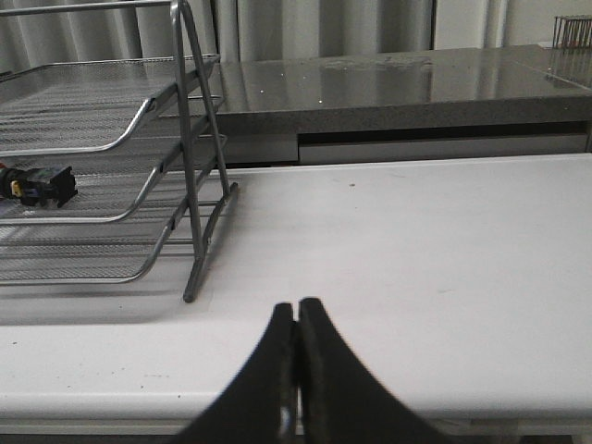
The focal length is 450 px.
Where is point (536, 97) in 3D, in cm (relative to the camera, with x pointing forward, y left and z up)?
(68.4, -36.3, 16.9)

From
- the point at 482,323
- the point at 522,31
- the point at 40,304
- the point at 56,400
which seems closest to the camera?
the point at 56,400

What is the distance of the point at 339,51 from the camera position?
1.30 m

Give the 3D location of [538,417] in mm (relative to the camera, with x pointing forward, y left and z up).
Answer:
(318, -170, -143)

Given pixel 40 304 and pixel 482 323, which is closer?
pixel 482 323

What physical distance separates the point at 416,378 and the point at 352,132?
48.1 centimetres

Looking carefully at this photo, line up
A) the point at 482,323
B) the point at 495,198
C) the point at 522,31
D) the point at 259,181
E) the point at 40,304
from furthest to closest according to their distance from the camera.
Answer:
the point at 522,31 → the point at 259,181 → the point at 495,198 → the point at 40,304 → the point at 482,323

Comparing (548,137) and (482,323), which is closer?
(482,323)

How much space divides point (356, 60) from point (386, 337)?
2.974ft

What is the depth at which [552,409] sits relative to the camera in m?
0.32

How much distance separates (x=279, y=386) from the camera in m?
0.07

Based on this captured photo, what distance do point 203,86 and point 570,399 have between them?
0.46m

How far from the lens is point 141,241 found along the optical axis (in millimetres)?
527

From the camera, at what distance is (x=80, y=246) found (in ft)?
1.75

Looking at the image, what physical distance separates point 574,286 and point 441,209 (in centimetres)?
18.5

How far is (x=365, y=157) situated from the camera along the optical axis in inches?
29.46

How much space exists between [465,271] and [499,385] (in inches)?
5.71

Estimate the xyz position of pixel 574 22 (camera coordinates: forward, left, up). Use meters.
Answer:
(1.105, -0.679, 0.455)

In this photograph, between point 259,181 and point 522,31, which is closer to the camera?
point 259,181

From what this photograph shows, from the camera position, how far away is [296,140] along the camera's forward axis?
73.4cm

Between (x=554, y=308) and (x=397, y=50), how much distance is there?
99.9cm

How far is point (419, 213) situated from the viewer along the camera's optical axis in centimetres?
57.6

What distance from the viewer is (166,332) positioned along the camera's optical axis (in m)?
0.40
